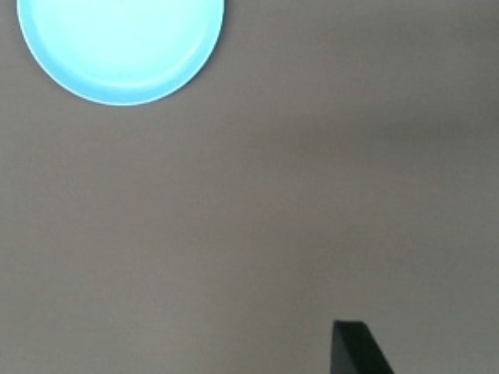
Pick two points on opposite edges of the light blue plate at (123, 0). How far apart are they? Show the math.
Physical span ≈ 18.3 cm
Edges: (17, 0), (223, 0)
Span in the image = 223 - 17 = 206 px
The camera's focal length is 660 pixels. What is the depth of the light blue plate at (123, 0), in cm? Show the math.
Distance = focal length · physical span / span in the image = 660 · 18.3 / 206 = 58.6 cm
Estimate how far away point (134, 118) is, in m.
0.624
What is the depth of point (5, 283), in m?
0.674
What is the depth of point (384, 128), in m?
0.613
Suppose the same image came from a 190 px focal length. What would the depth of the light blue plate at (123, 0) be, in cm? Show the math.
Distance = focal length · physical span / span in the image = 190 · 18.3 / 206 = 16.9 cm
